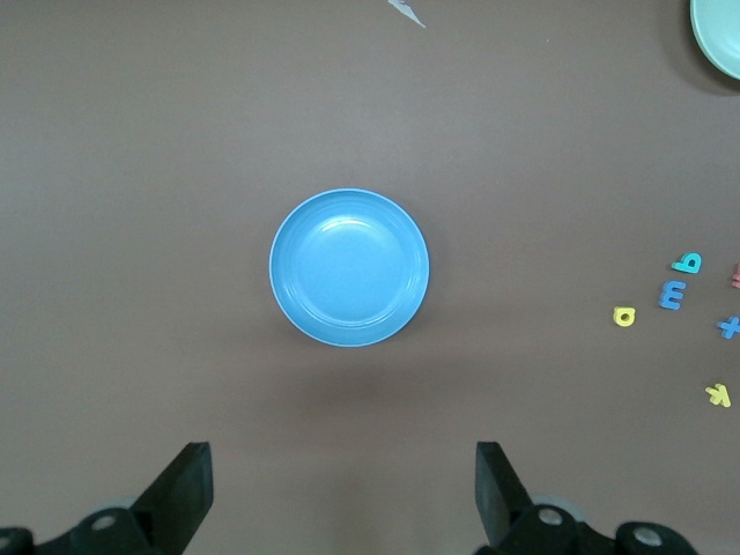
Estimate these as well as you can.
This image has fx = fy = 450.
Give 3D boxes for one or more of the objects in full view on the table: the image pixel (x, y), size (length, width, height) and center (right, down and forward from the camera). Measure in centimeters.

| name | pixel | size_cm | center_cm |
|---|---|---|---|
| blue plate | [349, 267] | [19.2, 19.1, 2.0] | [-2.5, -1.0, 56.8] |

